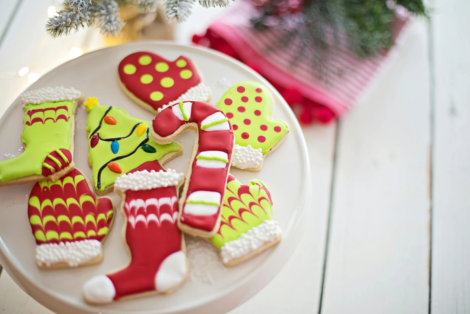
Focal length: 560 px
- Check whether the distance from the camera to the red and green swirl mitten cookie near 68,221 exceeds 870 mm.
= No.
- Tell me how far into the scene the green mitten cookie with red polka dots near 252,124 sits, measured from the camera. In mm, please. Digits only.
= 433
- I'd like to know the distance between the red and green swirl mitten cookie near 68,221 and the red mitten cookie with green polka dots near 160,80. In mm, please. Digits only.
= 135
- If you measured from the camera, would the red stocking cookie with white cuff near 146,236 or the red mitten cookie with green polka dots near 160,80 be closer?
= red stocking cookie with white cuff
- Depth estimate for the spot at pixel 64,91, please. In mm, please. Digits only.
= 434
